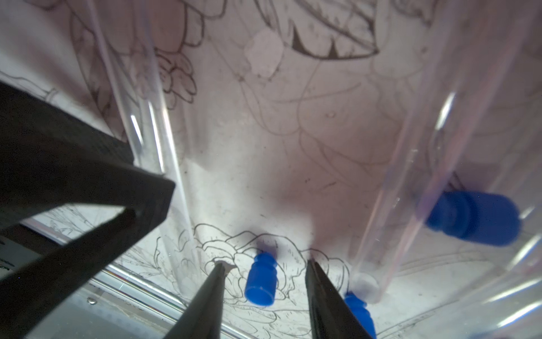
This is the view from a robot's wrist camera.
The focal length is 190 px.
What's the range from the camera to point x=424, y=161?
6.3 centimetres
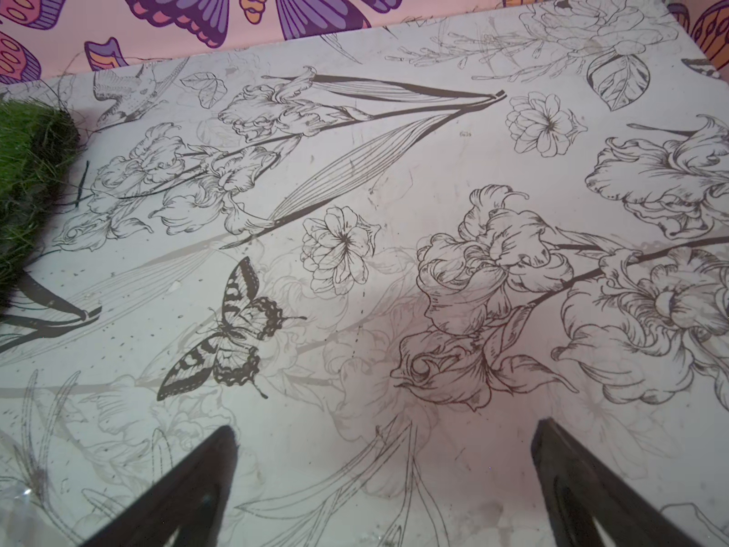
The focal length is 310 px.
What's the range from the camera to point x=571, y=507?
8.0 centimetres
